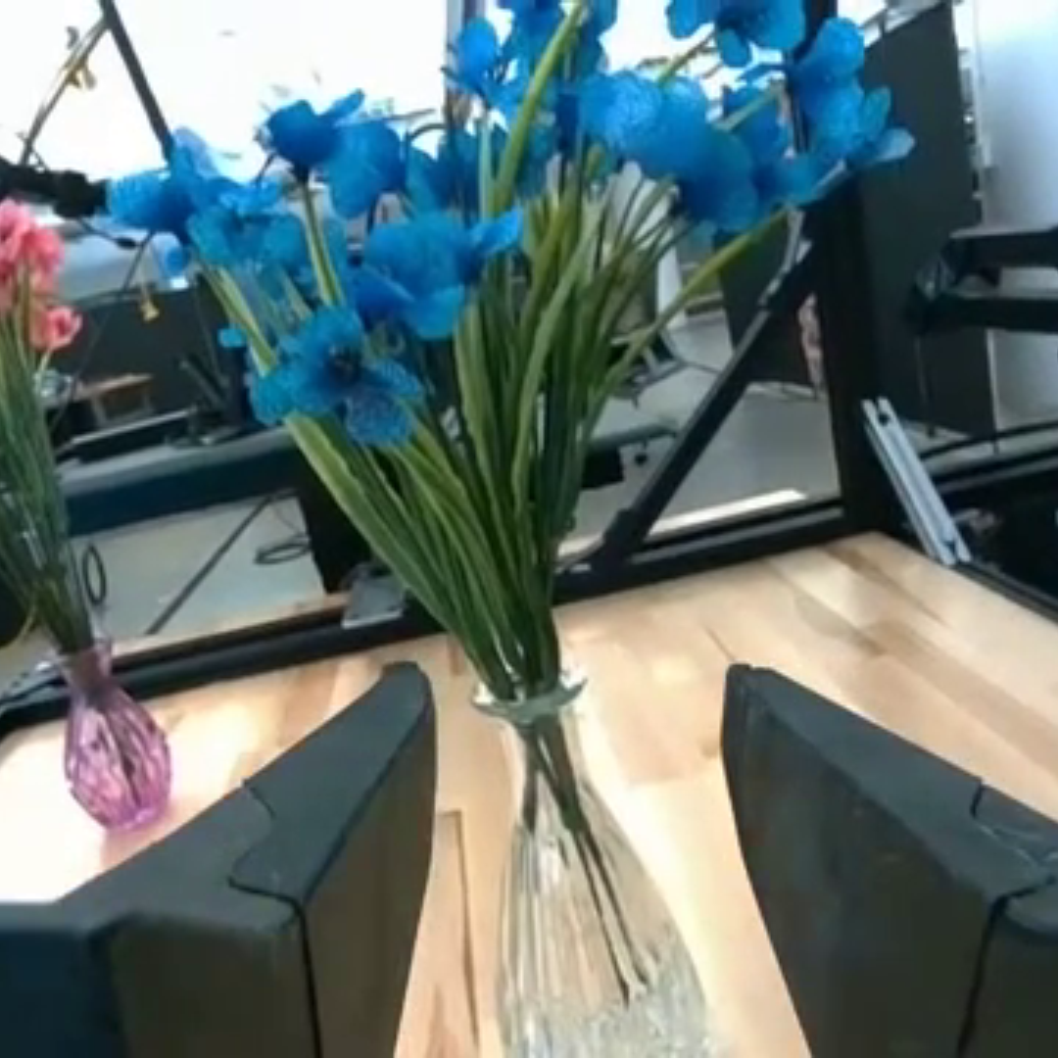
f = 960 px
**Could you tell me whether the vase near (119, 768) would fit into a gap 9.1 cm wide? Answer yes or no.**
yes

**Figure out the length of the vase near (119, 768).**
Approximately 10.9 cm.

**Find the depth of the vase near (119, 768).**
Close to 55.5 cm.

